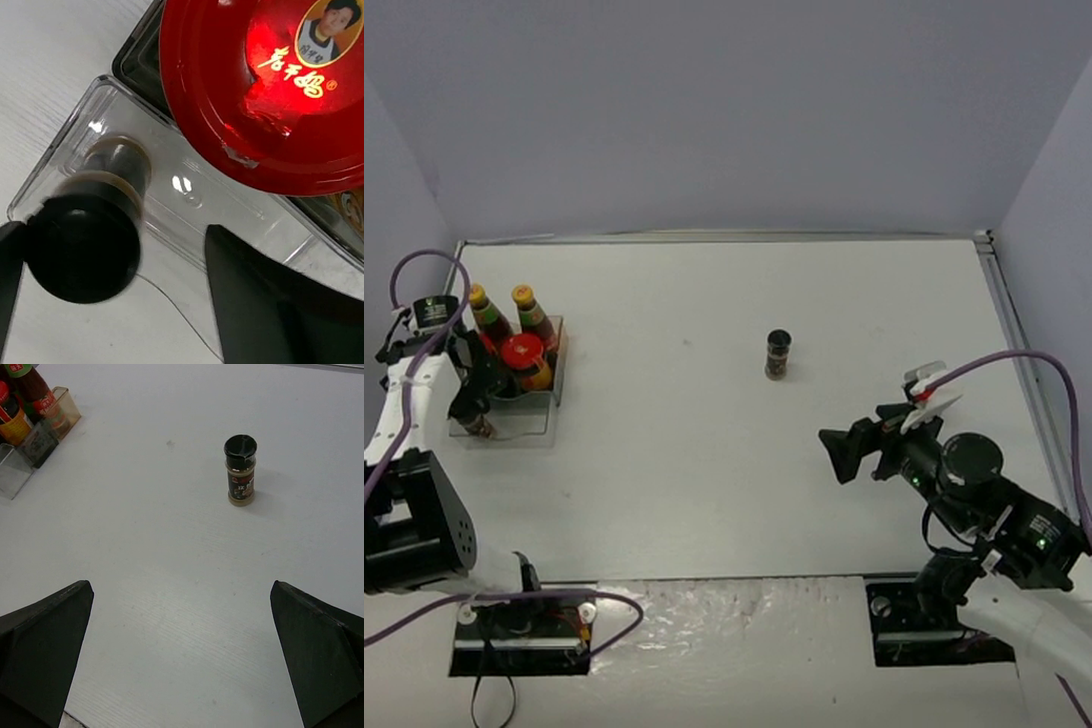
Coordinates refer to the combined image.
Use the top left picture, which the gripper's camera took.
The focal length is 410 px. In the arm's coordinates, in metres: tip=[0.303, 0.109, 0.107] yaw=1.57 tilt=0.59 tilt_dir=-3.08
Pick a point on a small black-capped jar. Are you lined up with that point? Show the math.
Small black-capped jar: at (84, 249)
Spot straight below the gripper: (115, 231)
Offset right in the image: about -0.008 m
Offset up in the image: about 0.000 m
Image right, in the arm's axes = (cos(yaw), sin(yaw)) = (cos(1.57), sin(1.57)) = (0.001, 1.000)
Image up, in the arm's axes = (-sin(yaw), cos(yaw)) = (-1.000, 0.001)
Move = offset right * image right + offset up * image up = -0.008 * (0.001, 1.000) + 0.000 * (-1.000, 0.001) = (0.000, -0.008) m
New position = tip + move = (0.303, 0.109) + (0.000, -0.008) = (0.303, 0.101) m
Distance to move = sqrt(0.000^2 + (-0.008)^2) = 0.008 m
Lined up (within 0.02 m)? 0.008 < 0.02, so yes
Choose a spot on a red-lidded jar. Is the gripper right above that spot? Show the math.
Red-lidded jar: at (320, 41)
Spot straight below the gripper: (115, 231)
Offset right in the image: about 0.046 m
Offset up in the image: about 0.063 m
Image right, in the arm's axes = (cos(yaw), sin(yaw)) = (cos(1.57), sin(1.57)) = (0.001, 1.000)
Image up, in the arm's axes = (-sin(yaw), cos(yaw)) = (-1.000, 0.001)
Move = offset right * image right + offset up * image up = 0.046 * (0.001, 1.000) + 0.063 * (-1.000, 0.001) = (-0.063, 0.046) m
New position = tip + move = (0.303, 0.109) + (-0.063, 0.046) = (0.240, 0.155) m
Distance to move = sqrt((-0.063)^2 + 0.046^2) = 0.078 m
Lined up (within 0.02 m)? 0.078 >= 0.02, so no
